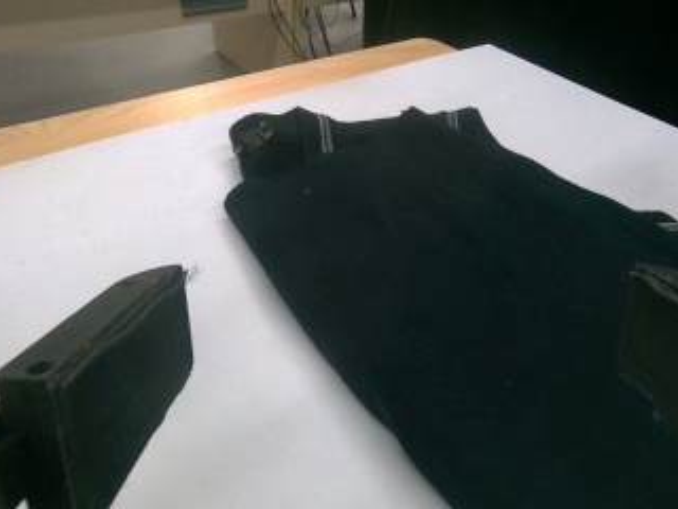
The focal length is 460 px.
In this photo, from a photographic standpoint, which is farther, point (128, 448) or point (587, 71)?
point (587, 71)

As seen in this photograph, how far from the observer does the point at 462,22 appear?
4.372 ft

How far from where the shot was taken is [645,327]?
8.3 centimetres

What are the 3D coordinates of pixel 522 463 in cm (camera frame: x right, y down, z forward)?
(7.5, 8.6, 18.5)

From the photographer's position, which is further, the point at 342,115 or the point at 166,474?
the point at 342,115

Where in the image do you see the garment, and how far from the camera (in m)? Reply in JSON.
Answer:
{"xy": [458, 255], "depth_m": 0.269}

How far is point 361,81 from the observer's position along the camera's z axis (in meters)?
0.46

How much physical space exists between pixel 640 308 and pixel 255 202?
23.0 centimetres

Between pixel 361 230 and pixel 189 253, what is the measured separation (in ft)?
0.33

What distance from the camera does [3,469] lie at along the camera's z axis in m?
0.06

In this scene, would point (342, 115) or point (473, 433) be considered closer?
point (473, 433)

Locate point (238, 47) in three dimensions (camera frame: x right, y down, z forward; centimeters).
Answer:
(-39.8, -82.2, 183.9)

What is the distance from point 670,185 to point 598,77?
2.323ft

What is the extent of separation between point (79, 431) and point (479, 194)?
0.28 meters

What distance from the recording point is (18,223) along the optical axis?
0.919 feet

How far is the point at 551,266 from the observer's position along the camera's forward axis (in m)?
0.27

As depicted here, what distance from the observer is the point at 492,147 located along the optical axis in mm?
331

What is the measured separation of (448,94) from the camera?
452 millimetres
